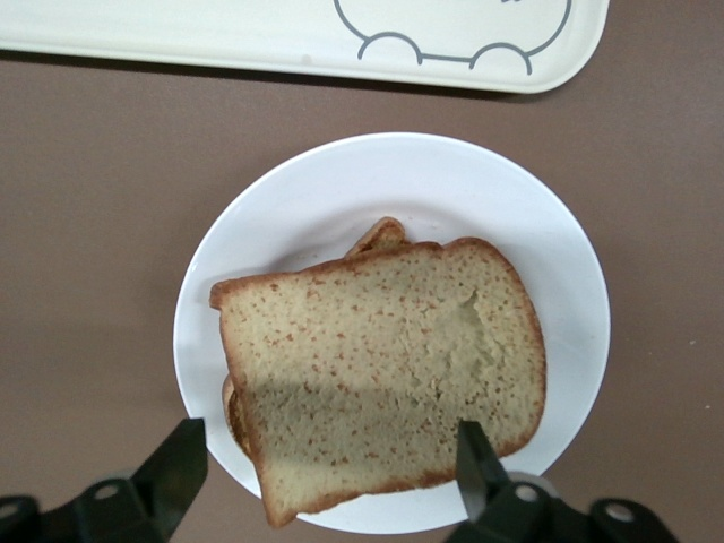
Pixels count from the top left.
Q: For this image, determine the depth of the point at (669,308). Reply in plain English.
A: The camera depth at the point at (669,308) is 26 cm.
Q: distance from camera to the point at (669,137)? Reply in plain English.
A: The camera depth at the point at (669,137) is 24 cm.
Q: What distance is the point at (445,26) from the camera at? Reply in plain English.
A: The point at (445,26) lies at roughly 22 cm from the camera.
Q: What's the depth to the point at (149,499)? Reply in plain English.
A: Measured from the camera, the point at (149,499) is 11 cm away.
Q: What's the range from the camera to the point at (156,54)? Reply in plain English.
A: The distance from the camera to the point at (156,54) is 21 cm.
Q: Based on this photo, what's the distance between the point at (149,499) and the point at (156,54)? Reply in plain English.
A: The direct distance between the point at (149,499) and the point at (156,54) works out to 19 cm.
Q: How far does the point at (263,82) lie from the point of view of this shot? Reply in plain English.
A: The depth of the point at (263,82) is 22 cm.
